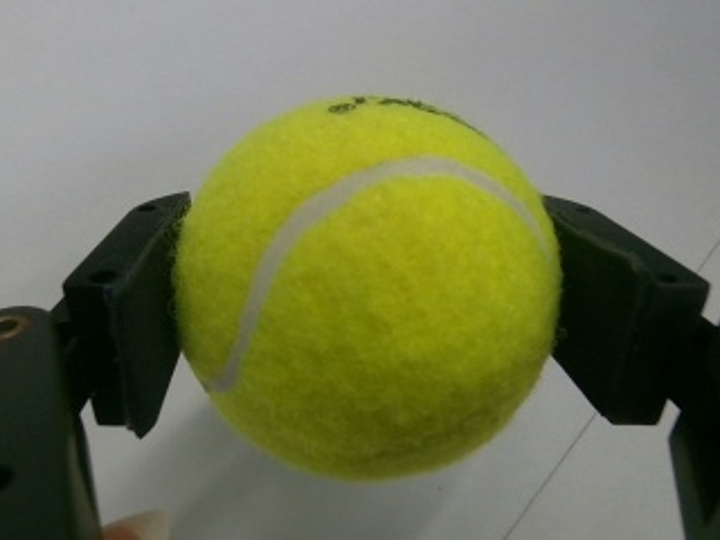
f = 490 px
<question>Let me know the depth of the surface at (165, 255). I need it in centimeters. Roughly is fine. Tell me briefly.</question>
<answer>In camera coordinates, the surface at (165, 255) has a depth of 9cm.</answer>
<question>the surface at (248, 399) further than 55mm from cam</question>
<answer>Yes.</answer>
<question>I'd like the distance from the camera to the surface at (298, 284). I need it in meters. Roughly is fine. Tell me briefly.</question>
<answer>The depth of the surface at (298, 284) is 0.07m.</answer>
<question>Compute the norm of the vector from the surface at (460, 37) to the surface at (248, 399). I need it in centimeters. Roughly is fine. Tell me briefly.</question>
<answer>A straight line from the surface at (460, 37) to the surface at (248, 399) would be 22cm long.</answer>
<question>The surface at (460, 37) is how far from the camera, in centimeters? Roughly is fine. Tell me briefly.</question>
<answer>Measured from the camera, the surface at (460, 37) is 24cm away.</answer>
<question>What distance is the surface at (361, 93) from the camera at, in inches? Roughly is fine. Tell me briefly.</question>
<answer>The surface at (361, 93) sits 8in from the camera.</answer>
